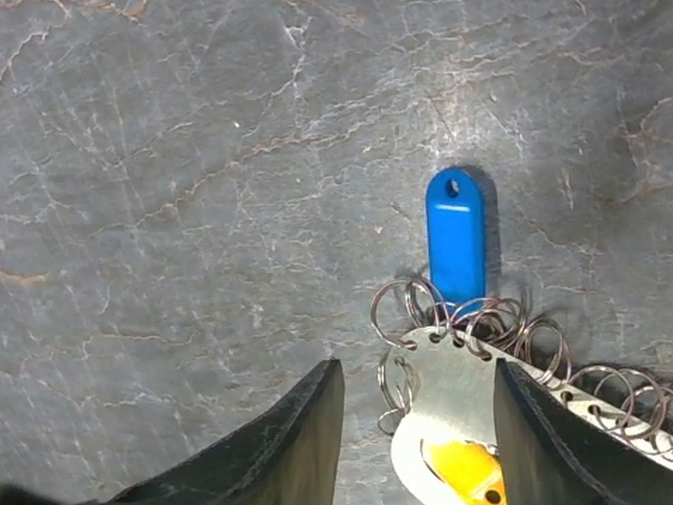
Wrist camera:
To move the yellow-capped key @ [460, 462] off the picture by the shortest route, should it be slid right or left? right
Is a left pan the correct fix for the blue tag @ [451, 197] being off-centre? no
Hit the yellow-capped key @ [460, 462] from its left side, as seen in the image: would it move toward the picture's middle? no
